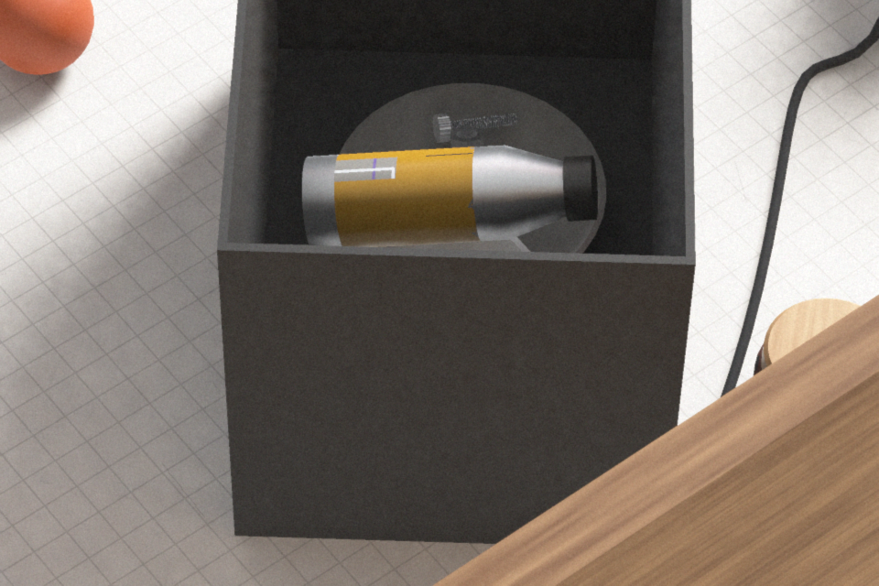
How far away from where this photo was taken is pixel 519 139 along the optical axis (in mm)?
1808

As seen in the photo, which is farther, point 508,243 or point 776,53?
point 776,53

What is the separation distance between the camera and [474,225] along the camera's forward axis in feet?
5.458

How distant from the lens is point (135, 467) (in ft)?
5.614

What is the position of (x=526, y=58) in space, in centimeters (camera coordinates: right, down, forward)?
(4.5, -12.1, 186.1)

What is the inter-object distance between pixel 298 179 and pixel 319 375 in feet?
0.813

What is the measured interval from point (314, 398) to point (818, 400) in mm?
610

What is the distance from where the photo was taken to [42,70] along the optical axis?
1831mm

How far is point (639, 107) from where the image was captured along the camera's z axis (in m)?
1.842

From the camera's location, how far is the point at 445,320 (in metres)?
1.548

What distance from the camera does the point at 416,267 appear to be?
1.518 m

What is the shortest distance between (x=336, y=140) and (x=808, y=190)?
0.238 meters

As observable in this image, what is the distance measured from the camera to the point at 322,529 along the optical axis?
168.2cm

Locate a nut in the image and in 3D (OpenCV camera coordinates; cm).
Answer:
[466, 137], at (1.3, -7.7, 179.2)

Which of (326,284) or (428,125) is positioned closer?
(326,284)

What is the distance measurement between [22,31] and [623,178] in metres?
0.310

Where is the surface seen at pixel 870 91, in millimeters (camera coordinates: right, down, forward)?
(221, -103, 1854)

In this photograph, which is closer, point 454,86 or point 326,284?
point 326,284
